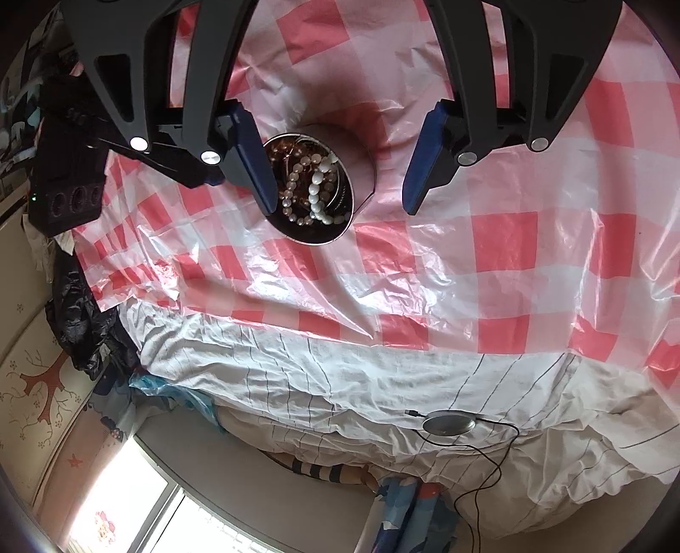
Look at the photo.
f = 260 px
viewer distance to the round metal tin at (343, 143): 18.1 centimetres
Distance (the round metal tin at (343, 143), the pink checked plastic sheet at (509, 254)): 16.2 centimetres
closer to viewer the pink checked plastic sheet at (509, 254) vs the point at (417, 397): the pink checked plastic sheet at (509, 254)
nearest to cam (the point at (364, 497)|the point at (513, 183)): the point at (513, 183)
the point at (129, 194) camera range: 30.9 centimetres
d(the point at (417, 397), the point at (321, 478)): 63.0 centimetres
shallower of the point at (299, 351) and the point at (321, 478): the point at (299, 351)
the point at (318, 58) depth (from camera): 15.9 centimetres
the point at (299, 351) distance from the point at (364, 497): 68.8 centimetres
